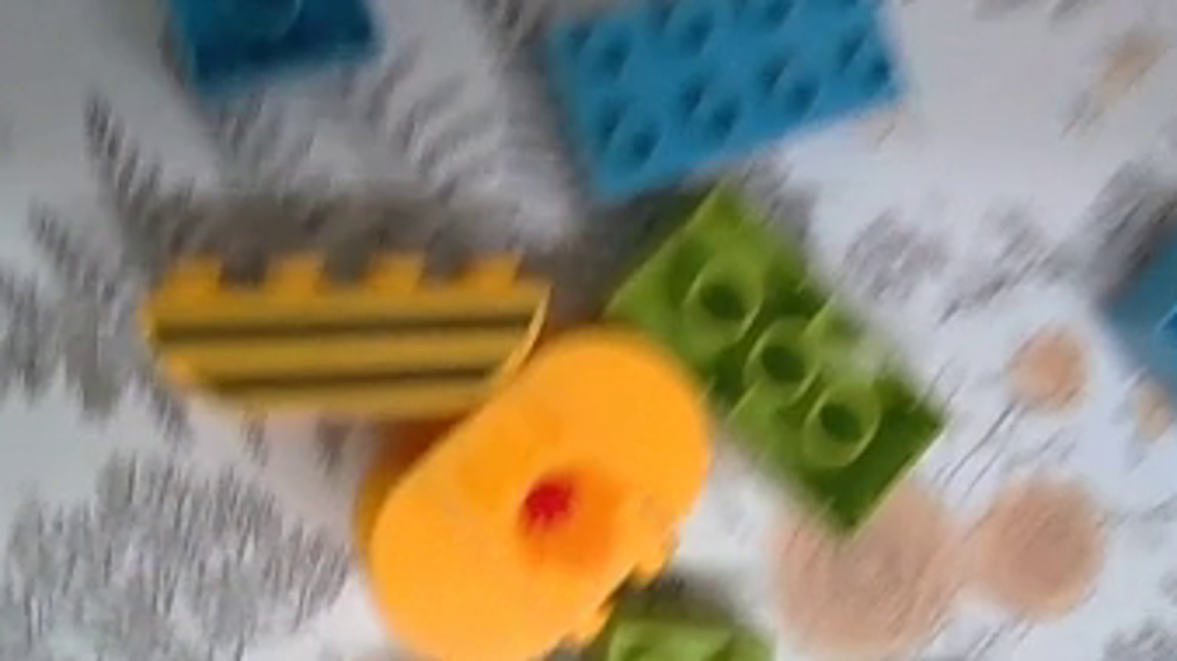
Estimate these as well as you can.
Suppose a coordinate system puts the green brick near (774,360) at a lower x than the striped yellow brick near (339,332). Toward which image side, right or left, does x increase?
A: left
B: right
A
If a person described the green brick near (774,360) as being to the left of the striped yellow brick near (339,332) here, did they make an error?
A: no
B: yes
B
